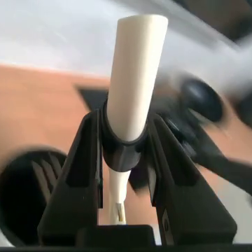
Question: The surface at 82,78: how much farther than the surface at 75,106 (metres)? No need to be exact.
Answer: Measured from the camera, the surface at 82,78 sits behind the surface at 75,106 by 0.14 m.

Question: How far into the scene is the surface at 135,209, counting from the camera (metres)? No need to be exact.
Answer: The surface at 135,209 has a depth from the camera of 0.60 m.

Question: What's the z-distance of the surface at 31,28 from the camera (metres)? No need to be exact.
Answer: The surface at 31,28 lies at roughly 0.66 m from the camera.

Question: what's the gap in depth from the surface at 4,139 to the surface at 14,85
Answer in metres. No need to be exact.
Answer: The difference in camera distance, the surface at 14,85 minus the surface at 4,139, is 0.13 m.

